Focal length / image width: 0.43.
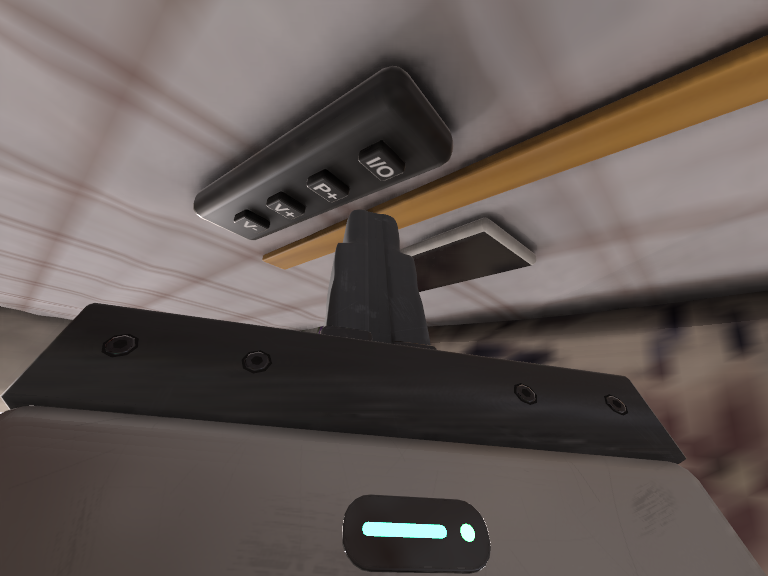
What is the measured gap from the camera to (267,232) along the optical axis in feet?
0.781

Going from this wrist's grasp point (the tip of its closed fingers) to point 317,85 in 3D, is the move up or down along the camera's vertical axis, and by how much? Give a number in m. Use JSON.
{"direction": "up", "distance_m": 0.064}

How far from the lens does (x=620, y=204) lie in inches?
8.26

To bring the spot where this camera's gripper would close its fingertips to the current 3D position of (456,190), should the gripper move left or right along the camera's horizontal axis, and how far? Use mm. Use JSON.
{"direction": "right", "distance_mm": 47}

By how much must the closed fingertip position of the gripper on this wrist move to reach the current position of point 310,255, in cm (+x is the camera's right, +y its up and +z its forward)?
(-5.7, 0.4, 15.0)

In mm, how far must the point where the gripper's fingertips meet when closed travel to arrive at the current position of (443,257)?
132

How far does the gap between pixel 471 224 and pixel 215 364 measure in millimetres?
206

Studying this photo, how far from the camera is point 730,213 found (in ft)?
0.669

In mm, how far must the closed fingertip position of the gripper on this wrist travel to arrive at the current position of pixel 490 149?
81

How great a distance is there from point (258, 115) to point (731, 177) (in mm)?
244

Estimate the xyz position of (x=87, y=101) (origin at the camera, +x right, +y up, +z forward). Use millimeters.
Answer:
(-143, 90, 167)

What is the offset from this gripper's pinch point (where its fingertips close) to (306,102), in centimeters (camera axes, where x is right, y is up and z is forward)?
(-2.9, 6.1, 0.9)

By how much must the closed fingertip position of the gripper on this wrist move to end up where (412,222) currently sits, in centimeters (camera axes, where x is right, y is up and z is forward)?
(2.6, 2.0, 8.2)

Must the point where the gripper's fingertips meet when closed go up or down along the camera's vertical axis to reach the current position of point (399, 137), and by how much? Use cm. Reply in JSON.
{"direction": "up", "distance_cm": 3.9}

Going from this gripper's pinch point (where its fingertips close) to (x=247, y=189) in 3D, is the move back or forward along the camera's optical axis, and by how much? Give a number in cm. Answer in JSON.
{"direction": "forward", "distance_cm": 4.1}

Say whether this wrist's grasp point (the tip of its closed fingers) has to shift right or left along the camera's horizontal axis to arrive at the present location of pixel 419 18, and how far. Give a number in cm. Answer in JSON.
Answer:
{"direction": "right", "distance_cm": 1.9}

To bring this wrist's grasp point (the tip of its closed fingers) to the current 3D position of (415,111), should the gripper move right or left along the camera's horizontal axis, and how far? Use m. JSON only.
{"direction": "right", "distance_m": 0.019}

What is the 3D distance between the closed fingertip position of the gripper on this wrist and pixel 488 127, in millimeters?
76

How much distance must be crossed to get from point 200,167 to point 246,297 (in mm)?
294

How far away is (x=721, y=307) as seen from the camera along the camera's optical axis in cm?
30.8
